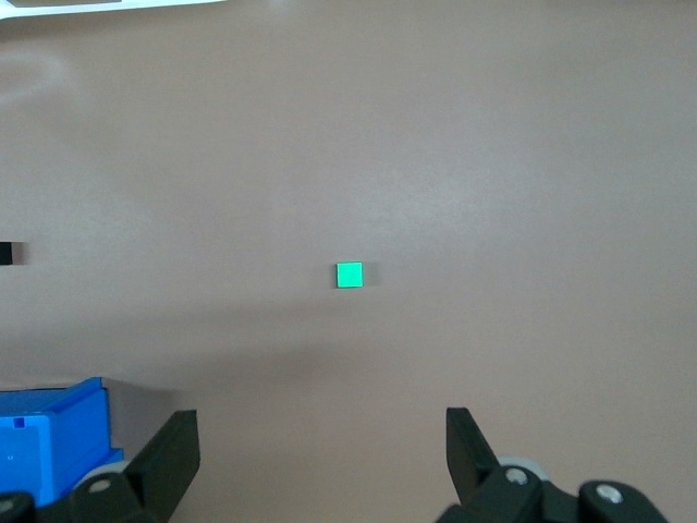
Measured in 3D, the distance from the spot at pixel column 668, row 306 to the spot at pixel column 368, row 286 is 452 mm.
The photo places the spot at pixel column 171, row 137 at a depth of 640 mm.
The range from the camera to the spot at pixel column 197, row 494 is 663 mm.
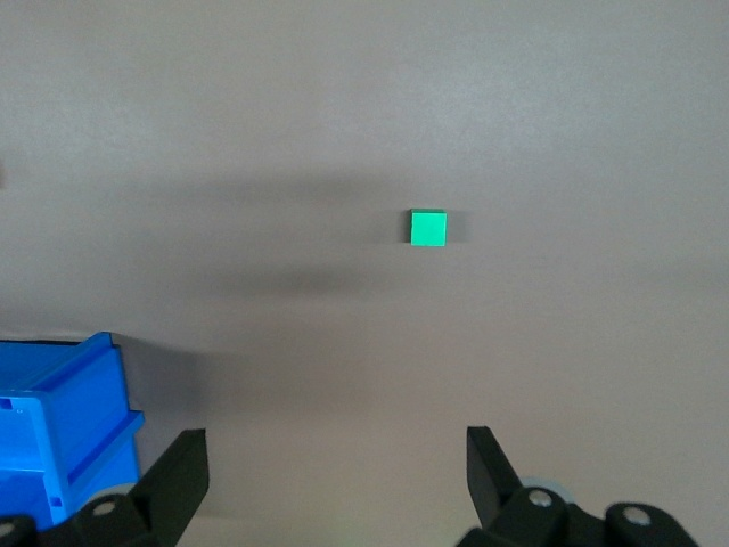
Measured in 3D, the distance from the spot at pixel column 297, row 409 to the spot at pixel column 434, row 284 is 244 mm.
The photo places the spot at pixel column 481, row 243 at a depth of 492 mm.
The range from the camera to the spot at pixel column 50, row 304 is 562 mm.
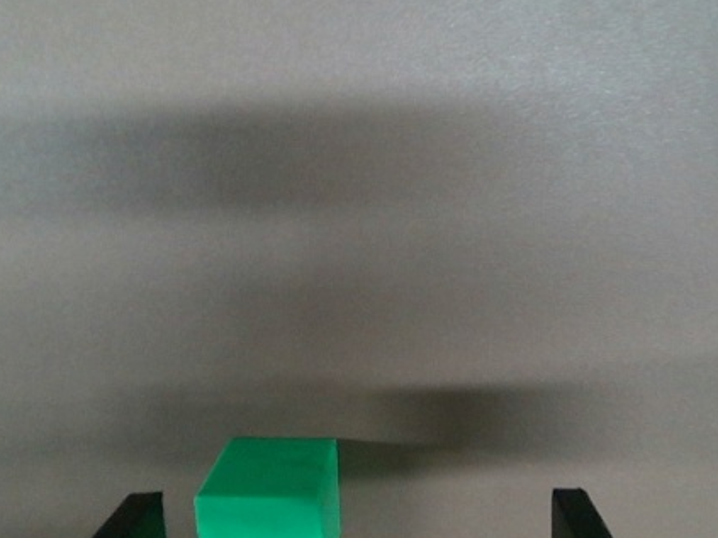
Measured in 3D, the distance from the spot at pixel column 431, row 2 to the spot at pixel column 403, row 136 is 37 mm.
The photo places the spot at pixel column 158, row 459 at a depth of 219 mm.
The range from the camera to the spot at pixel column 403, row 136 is 187 mm.
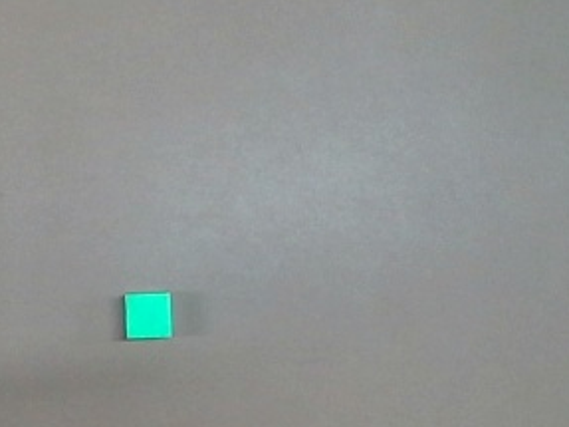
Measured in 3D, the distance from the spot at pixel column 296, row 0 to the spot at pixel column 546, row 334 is 340 mm.
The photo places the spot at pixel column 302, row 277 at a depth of 639 mm.
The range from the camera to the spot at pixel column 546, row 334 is 664 mm.
